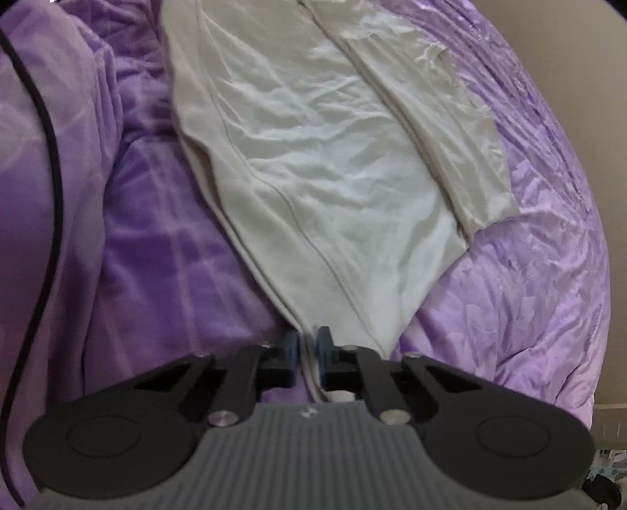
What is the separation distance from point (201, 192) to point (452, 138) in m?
0.43

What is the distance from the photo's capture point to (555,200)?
1.887ft

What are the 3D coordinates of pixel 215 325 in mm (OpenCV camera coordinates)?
(-50, 32, 145)

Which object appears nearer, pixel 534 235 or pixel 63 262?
pixel 63 262

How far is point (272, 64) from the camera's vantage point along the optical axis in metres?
0.29

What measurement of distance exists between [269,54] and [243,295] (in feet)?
0.98

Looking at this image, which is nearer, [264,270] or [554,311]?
[264,270]

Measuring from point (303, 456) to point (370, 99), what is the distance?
0.42m

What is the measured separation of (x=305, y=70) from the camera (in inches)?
12.40

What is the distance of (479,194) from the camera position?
420 mm

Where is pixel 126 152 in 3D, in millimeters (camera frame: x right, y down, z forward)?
(-126, -75, 161)

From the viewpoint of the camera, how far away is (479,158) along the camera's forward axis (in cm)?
44.8

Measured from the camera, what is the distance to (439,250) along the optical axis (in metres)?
0.33

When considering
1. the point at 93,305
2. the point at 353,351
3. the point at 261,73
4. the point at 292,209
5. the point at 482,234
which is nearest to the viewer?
the point at 353,351

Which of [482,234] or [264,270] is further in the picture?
[482,234]

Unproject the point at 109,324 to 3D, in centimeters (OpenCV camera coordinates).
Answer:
(-10.2, 3.1, 12.1)

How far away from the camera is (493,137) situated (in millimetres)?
476

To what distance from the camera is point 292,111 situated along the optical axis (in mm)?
277

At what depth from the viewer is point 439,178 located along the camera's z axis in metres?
0.39

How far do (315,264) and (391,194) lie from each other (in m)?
0.19

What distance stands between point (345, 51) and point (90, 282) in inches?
17.68

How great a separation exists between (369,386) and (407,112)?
1.404ft

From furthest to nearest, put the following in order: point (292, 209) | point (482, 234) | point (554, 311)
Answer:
1. point (554, 311)
2. point (482, 234)
3. point (292, 209)
